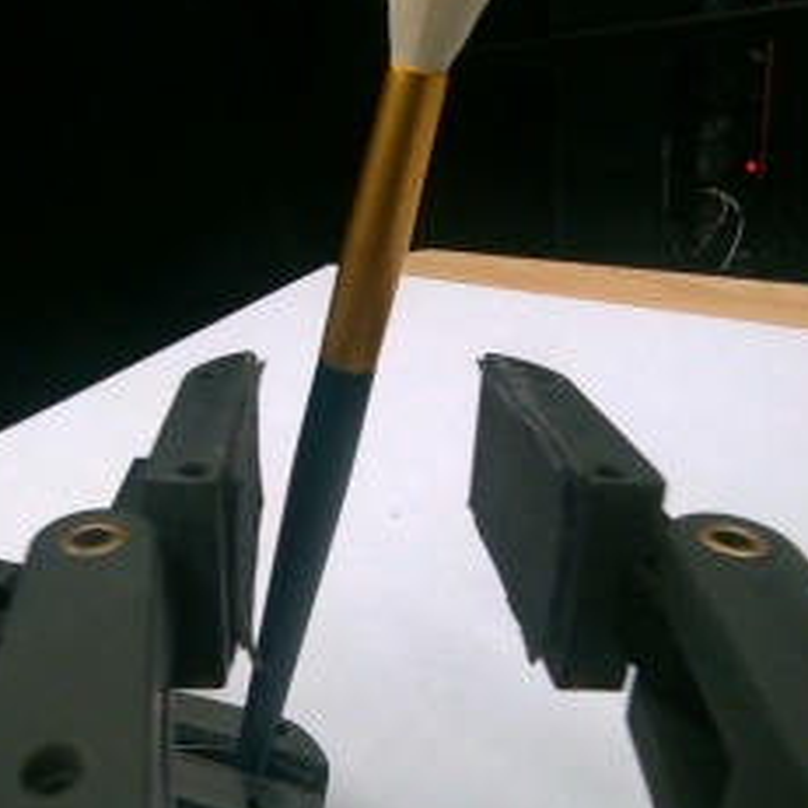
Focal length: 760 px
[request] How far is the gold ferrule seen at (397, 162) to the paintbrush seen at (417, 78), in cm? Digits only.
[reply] 0.9
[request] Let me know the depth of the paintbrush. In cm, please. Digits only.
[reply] 8.0
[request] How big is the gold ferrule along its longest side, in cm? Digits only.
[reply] 3.4
